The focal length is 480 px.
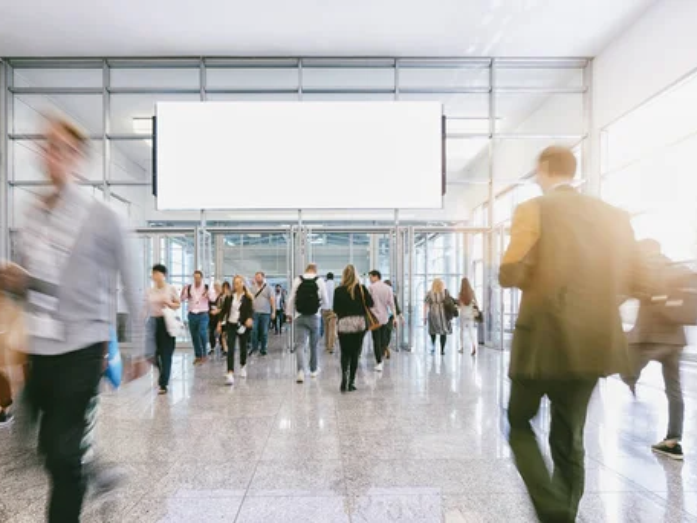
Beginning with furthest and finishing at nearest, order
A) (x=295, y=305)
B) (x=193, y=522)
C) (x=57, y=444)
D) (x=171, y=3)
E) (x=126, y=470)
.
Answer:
(x=171, y=3), (x=295, y=305), (x=126, y=470), (x=193, y=522), (x=57, y=444)

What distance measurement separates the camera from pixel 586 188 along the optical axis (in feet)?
40.5

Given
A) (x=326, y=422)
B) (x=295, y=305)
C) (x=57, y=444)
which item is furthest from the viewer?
(x=295, y=305)

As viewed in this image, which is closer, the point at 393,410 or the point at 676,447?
the point at 676,447

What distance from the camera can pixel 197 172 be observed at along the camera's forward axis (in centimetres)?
1174

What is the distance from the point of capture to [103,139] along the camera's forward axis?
12.0 metres

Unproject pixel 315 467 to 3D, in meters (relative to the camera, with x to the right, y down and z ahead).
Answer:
(-0.25, 1.52, 3.53)

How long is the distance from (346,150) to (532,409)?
10.4 metres

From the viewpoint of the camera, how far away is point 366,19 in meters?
10.3

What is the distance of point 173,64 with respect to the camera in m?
12.0

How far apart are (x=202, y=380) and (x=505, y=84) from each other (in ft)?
35.2

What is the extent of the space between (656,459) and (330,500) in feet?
8.47

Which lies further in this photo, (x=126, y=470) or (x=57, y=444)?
(x=126, y=470)

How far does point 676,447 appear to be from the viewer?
3815mm

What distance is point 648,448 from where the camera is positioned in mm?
3991

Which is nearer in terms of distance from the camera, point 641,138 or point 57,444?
point 57,444

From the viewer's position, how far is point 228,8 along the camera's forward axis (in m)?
9.75

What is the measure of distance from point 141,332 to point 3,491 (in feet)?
6.73

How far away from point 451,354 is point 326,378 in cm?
431

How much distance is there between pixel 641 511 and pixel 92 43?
42.8ft

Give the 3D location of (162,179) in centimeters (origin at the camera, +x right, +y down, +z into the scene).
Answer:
(-464, -204, 1172)

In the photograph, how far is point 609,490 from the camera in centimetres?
316

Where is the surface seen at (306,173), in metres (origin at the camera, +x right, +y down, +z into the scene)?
(-1.06, -2.19, 11.85)
